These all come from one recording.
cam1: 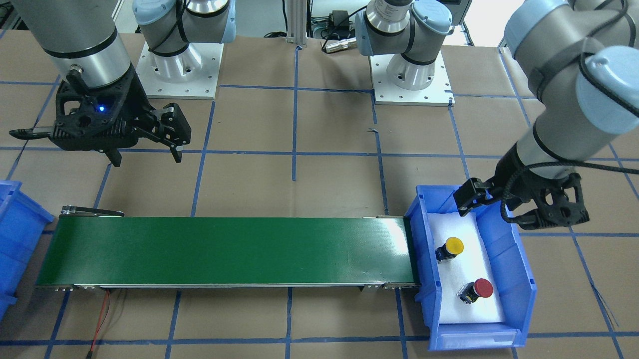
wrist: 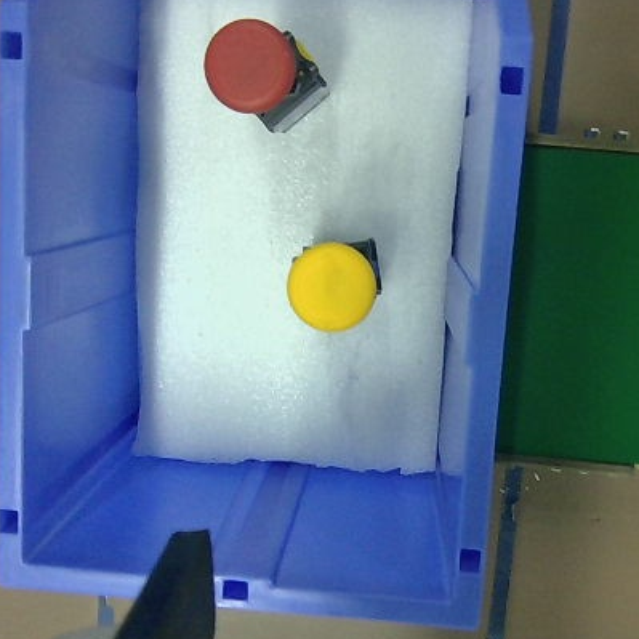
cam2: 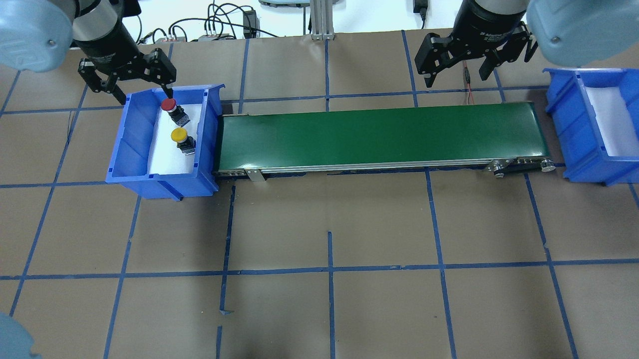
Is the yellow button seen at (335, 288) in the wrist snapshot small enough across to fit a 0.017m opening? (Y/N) N.
